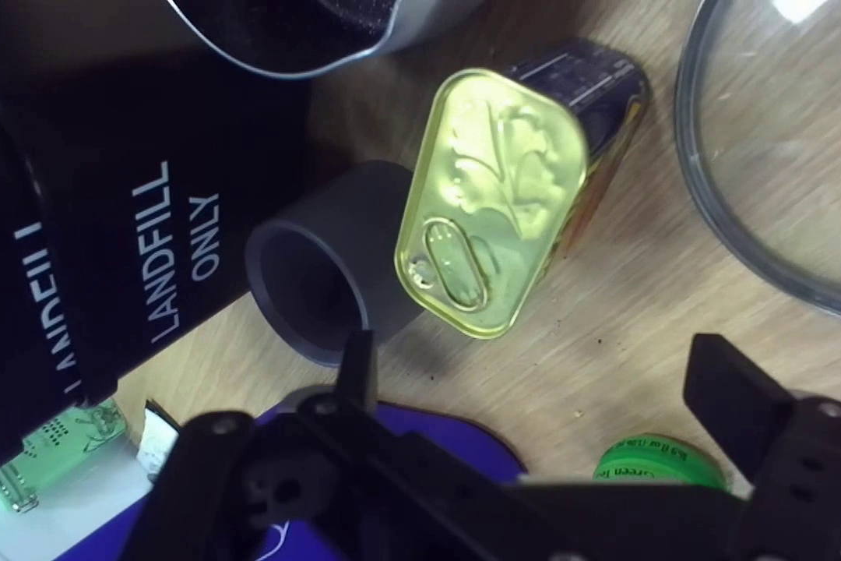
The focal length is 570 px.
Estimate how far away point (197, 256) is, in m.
0.30
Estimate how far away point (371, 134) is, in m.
0.32
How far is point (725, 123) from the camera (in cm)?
21.0
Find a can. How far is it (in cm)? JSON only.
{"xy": [531, 127], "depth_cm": 16.5}
